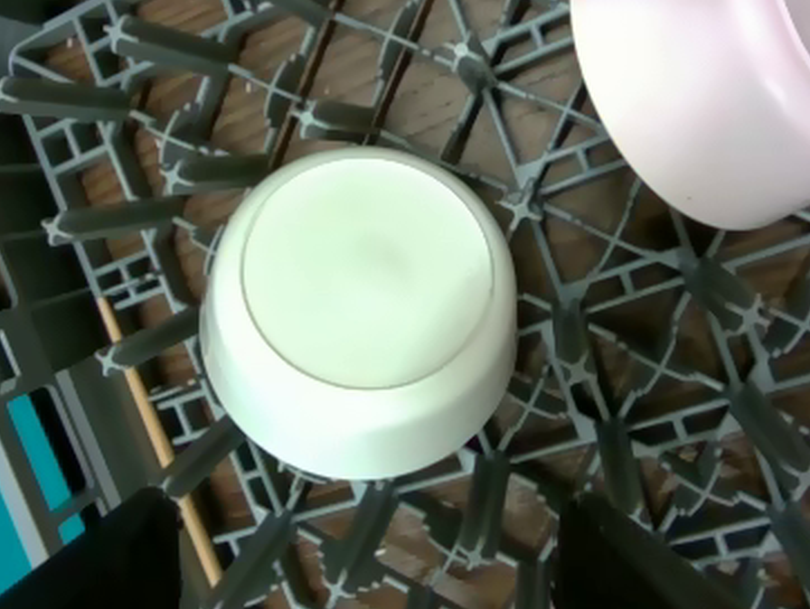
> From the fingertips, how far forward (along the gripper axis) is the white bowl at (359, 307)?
Approx. 128 mm.
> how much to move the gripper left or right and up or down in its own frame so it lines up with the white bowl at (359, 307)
3 mm left; 35 mm down.
